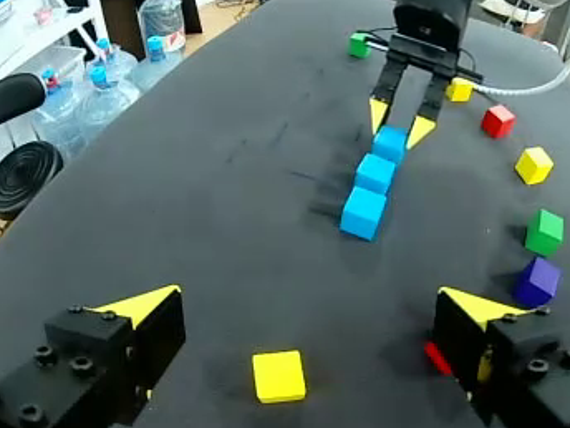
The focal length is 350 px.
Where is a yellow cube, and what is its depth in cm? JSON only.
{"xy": [279, 372], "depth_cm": 18.9}
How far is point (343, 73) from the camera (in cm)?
49.7
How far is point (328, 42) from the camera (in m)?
0.57
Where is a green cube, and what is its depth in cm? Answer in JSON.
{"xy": [544, 241], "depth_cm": 27.3}
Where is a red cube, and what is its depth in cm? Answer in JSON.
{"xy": [499, 120], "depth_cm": 39.0}
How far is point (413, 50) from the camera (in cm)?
34.0
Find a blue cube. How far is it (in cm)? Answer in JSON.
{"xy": [363, 211], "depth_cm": 28.4}
